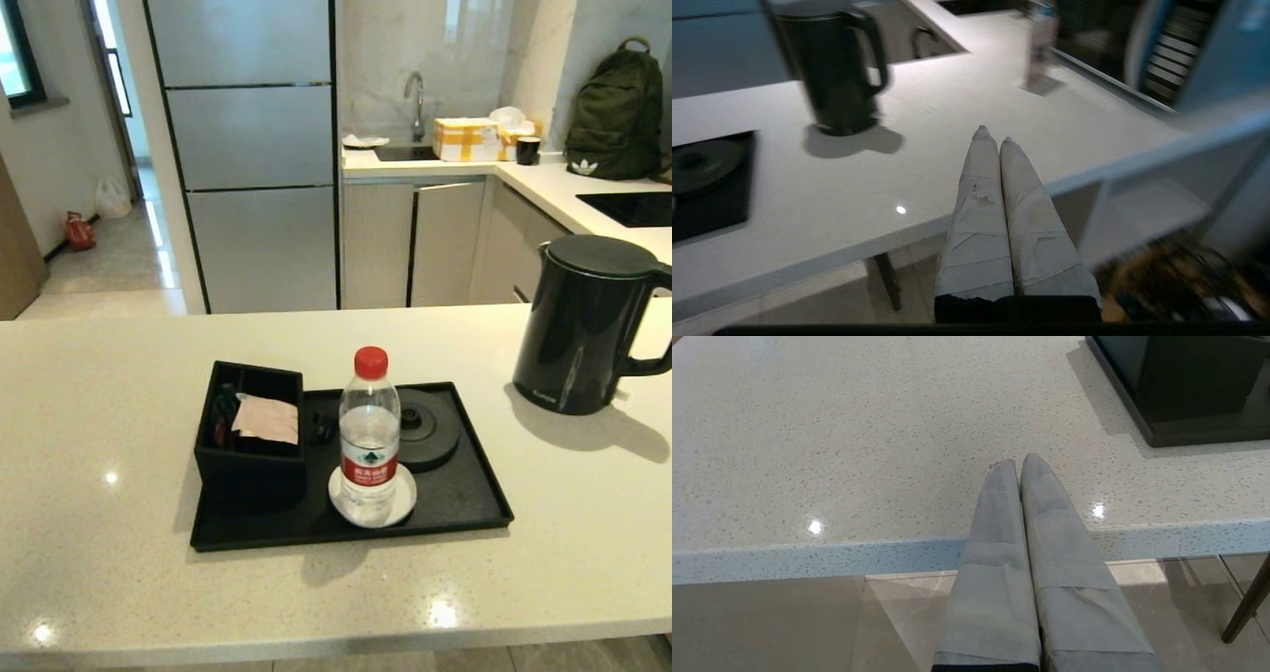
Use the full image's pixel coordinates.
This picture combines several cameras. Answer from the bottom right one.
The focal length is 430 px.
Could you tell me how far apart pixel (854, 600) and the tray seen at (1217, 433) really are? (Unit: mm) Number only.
1066
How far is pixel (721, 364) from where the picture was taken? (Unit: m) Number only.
0.519
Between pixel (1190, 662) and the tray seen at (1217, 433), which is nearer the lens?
tray seen at (1217, 433)
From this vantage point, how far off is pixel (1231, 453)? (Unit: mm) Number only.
360
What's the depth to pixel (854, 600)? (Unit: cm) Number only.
122.2
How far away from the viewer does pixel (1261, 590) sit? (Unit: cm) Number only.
98.8
